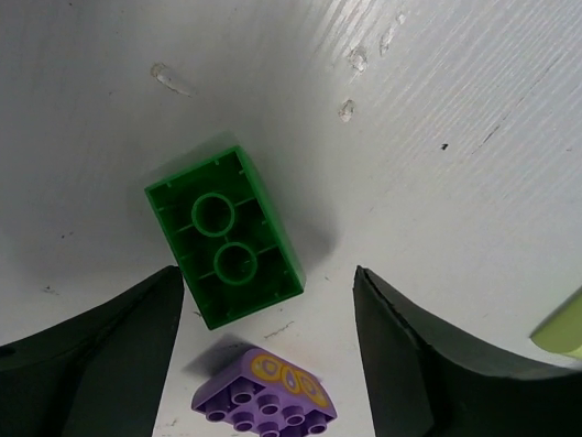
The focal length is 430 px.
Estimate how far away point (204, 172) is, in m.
0.126
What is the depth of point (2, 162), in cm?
12.5
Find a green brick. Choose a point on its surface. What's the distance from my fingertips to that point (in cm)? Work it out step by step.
Where the fingertips would meet: at (267, 272), depth ≈ 14.9 cm
Green brick: at (217, 217), depth ≈ 13.2 cm
Forward = object depth - fingertip depth = 13.2 - 14.9 = -1.7 cm
Right of the fingertips ≈ -1.4 cm
Down from the fingertips ≈ -1.9 cm
Total distance = √(forward² + right² + down²) = √((-1.7)² + (-1.4)² + (-1.9)²) = 2.9 cm
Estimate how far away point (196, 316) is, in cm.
17.6
